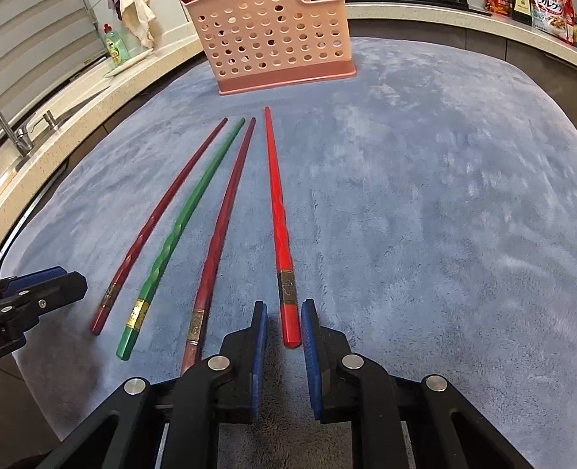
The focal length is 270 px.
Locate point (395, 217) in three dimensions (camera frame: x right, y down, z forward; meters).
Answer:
(0.063, -0.010, 0.154)

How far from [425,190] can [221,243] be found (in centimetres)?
13.5

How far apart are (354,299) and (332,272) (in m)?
0.020

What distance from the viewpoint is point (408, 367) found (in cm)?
10.3

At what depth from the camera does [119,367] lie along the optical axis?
0.128m

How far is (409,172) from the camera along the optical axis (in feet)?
0.571

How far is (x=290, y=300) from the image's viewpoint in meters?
0.134

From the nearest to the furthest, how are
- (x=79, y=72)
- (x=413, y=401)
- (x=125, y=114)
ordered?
(x=413, y=401)
(x=125, y=114)
(x=79, y=72)

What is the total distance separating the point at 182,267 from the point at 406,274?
0.133 metres

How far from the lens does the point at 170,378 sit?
121 millimetres

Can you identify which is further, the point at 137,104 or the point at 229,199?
the point at 137,104

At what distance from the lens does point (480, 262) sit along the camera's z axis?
0.404 feet

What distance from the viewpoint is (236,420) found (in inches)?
2.49

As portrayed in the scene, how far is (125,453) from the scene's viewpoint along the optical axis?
3.9 centimetres

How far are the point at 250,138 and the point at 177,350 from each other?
0.187m

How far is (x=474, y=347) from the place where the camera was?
99 millimetres

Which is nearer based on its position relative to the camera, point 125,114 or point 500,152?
point 500,152

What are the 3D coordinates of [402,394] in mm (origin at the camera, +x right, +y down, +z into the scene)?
(35, 48, 67)

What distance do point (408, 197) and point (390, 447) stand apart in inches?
5.75

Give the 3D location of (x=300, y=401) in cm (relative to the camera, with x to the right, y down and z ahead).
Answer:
(0.6, 7.3, 10.5)

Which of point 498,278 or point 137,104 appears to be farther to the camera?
point 137,104

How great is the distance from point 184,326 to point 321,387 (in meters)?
0.097

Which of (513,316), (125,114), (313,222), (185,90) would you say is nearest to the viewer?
(513,316)
